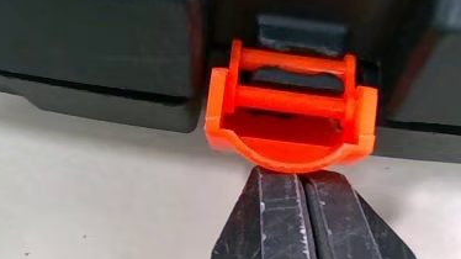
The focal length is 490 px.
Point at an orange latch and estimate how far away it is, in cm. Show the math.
Location: (290, 111)
Edges: (208, 99), (375, 121)
Size in pixels = sqrt((375 - 208)^2 + (121 - 99)^2) = 168 px
Physical size: about 2.6 cm
Distance = focal length * physical size / size in pixels = 490 * 2.6 / 168 = 7.6 cm
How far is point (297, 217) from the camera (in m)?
0.072
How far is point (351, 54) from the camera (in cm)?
7.6
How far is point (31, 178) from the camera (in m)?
0.117
